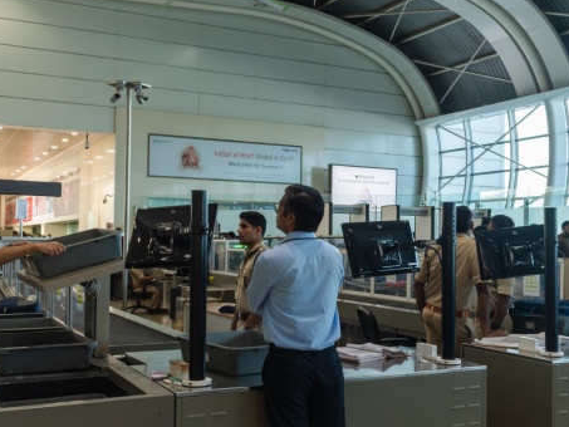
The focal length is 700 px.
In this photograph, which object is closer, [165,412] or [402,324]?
[165,412]

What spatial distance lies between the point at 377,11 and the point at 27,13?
745cm

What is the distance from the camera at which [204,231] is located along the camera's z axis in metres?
2.69

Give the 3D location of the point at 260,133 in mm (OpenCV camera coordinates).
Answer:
(-533, -1806, 15918)

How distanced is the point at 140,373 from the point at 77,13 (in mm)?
12800

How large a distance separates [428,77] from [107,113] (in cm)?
804

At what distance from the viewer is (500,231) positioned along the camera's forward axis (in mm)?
3680

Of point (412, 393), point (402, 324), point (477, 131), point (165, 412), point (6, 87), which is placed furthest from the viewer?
point (477, 131)

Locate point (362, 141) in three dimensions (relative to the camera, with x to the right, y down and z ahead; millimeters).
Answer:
(1937, -1789, 17294)

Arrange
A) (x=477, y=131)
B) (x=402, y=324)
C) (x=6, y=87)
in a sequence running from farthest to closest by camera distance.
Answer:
1. (x=477, y=131)
2. (x=6, y=87)
3. (x=402, y=324)

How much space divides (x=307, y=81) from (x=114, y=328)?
12677 mm

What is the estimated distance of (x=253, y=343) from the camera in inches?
131

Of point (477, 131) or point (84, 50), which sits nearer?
point (84, 50)

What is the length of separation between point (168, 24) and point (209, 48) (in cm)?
99

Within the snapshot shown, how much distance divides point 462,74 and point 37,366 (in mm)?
15115

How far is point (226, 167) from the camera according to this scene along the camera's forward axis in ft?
50.8

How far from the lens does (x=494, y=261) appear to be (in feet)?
12.1

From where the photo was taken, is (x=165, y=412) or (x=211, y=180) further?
(x=211, y=180)

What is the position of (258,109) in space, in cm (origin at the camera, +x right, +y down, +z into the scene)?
(-59, -236, 1605)

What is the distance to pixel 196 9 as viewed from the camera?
1523 cm

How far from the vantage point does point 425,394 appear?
3069 millimetres

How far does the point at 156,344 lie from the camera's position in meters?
3.89

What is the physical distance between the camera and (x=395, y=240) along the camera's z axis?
11.0ft
